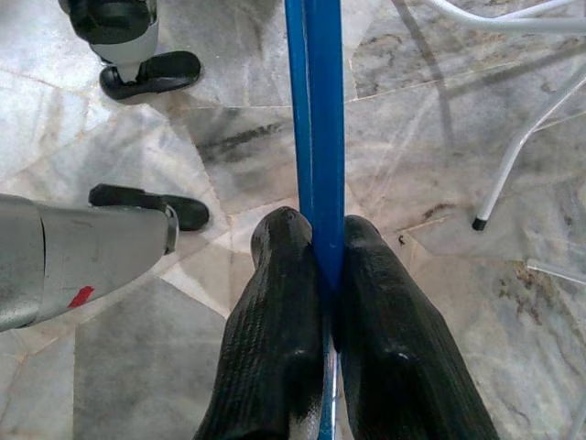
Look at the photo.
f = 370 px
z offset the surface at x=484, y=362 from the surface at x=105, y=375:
13 cm
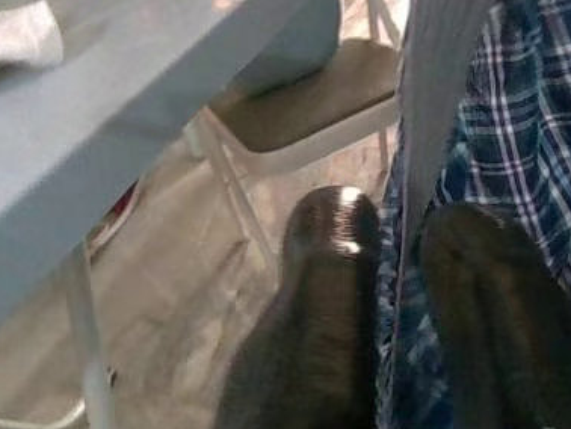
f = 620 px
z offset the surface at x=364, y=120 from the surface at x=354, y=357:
89 cm
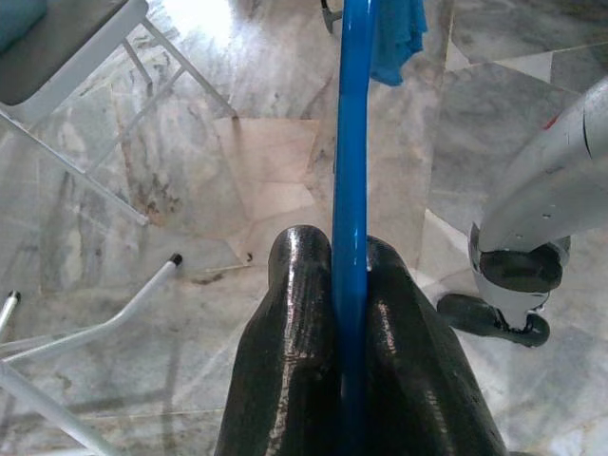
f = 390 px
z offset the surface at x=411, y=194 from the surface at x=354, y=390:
81 cm
